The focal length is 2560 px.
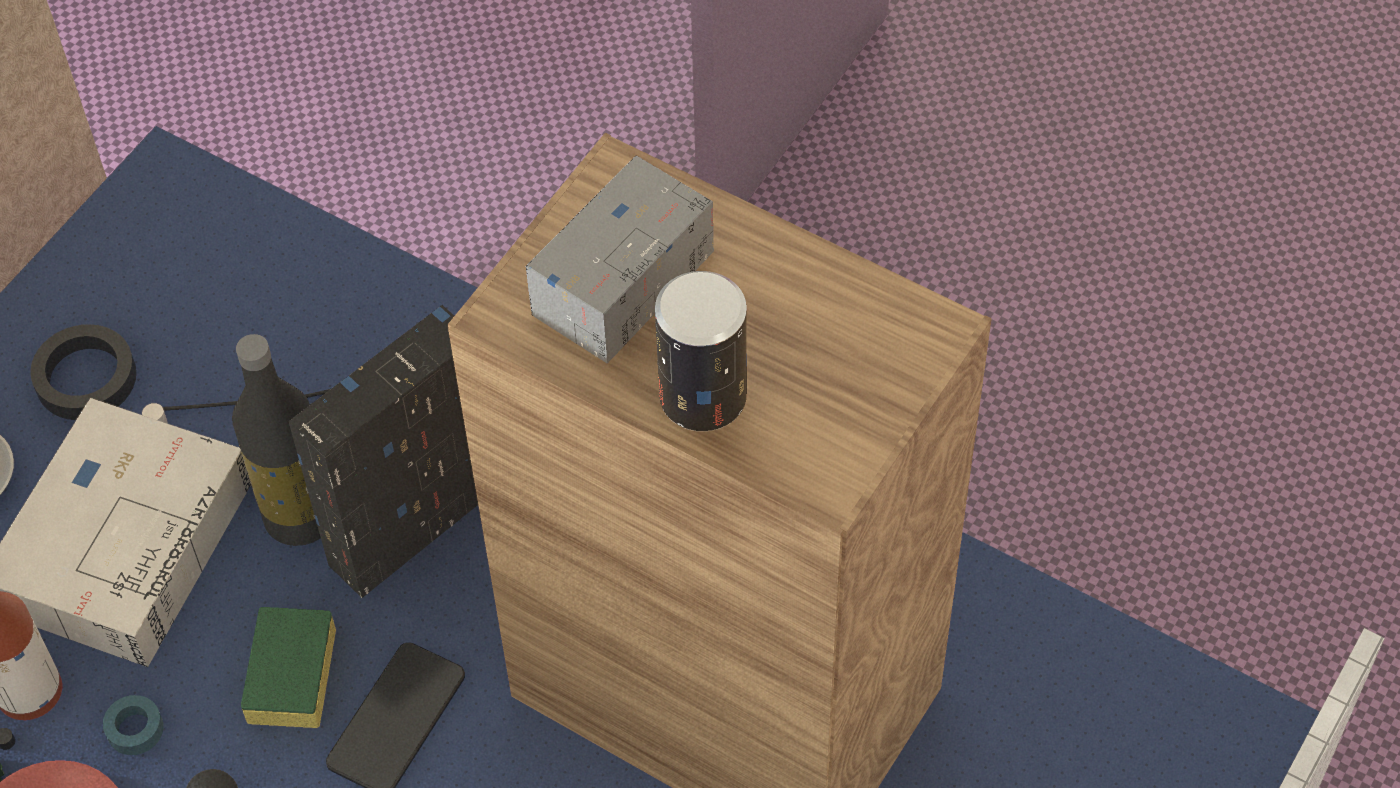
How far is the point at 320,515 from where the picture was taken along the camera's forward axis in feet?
8.16

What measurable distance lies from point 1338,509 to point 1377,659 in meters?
0.24

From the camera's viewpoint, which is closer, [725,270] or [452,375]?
[725,270]

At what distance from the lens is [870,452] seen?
75.25 inches

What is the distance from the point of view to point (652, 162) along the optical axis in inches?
81.37

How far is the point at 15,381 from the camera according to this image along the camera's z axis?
2718mm

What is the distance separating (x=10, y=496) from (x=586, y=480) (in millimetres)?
860

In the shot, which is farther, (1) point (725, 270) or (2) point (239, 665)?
(2) point (239, 665)

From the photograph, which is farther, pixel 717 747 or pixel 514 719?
pixel 514 719

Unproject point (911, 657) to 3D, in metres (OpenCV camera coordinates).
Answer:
(0.190, 0.237, 2.301)

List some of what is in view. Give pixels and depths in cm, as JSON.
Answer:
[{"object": "can", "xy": [701, 350], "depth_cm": 182.9}, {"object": "box", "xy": [121, 529], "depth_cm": 253.9}]

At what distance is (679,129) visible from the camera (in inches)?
156.83

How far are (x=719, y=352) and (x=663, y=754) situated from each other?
0.67 m

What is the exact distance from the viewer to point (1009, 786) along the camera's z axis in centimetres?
244.2

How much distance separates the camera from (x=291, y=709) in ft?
8.06

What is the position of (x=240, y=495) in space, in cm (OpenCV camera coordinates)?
(-47.1, 10.4, 262.2)

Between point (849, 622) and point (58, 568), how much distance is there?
90.0cm

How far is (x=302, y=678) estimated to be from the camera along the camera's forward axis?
8.123ft
